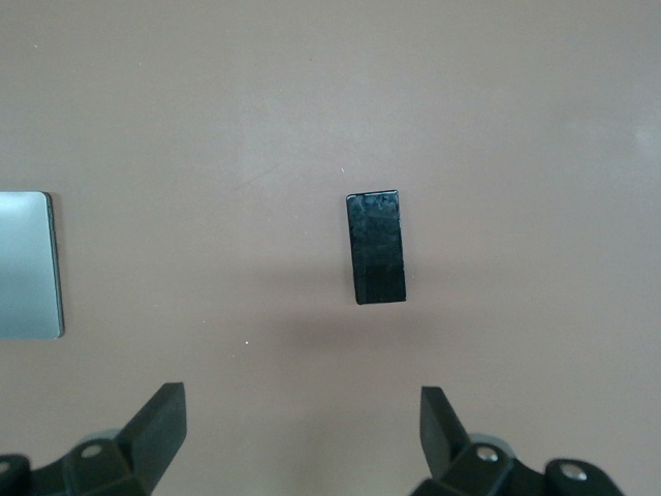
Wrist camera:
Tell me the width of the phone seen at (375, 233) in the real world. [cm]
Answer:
Approx. 7.0 centimetres.
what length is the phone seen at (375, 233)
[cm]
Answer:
Approx. 15.3 centimetres.
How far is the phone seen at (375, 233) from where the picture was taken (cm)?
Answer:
Approx. 55.4 centimetres.
